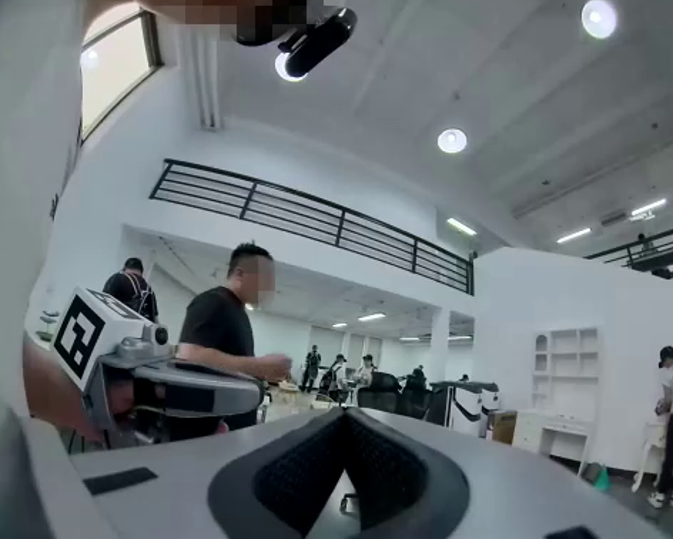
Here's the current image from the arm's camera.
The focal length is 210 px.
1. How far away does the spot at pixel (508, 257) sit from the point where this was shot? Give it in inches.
125.2 inches.
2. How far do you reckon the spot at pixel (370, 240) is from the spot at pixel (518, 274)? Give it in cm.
258.4 centimetres.
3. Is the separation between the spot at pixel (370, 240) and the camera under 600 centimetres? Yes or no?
Yes.
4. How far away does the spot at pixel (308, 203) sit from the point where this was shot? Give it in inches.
136.6 inches.
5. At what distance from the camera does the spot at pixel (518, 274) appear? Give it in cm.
289.7 centimetres.
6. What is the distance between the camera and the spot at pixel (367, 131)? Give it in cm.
399.8 centimetres.
